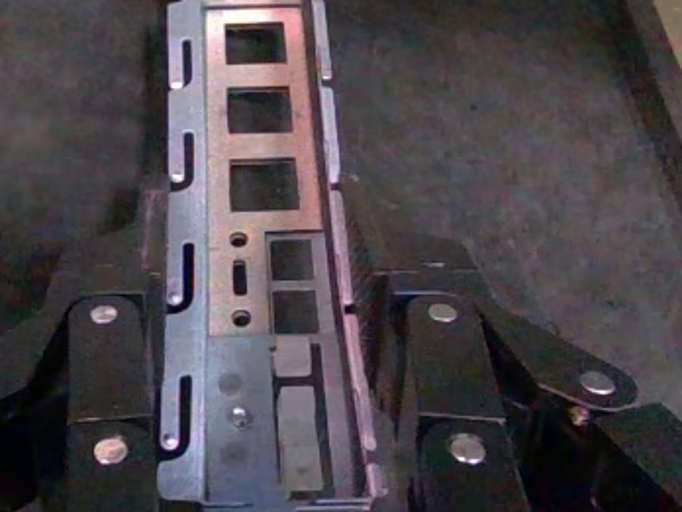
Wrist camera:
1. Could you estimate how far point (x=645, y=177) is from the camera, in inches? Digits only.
12.3
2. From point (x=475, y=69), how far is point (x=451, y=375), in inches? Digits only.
7.1
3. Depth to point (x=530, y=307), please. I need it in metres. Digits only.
0.251
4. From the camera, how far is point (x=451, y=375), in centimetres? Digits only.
11.4
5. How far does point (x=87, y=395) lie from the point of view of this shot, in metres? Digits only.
0.103
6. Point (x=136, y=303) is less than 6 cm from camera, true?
No.
